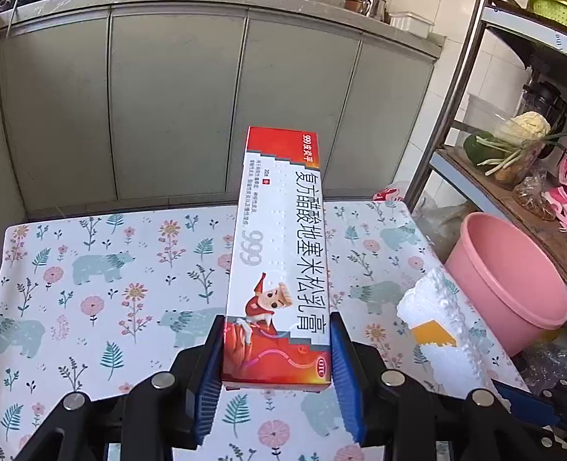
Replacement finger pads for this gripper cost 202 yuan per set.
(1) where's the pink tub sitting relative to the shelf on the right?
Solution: The pink tub is under the shelf.
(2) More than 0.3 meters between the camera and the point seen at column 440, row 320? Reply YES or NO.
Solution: NO
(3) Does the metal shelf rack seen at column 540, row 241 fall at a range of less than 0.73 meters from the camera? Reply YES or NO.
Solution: YES
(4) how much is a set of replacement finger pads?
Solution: A set costs 202 yuan.
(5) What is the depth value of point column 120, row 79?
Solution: 0.720 meters
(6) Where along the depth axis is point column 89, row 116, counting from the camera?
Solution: 0.748 meters
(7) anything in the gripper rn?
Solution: Yes, it's holding a red and white box with Chinese text and a cartoon figure on it.
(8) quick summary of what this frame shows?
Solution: A black gripper has a red and white box between its fingers over a floral, animal-print cloth, with grey cabinet panels behind and a shelf and pink tub on the right.
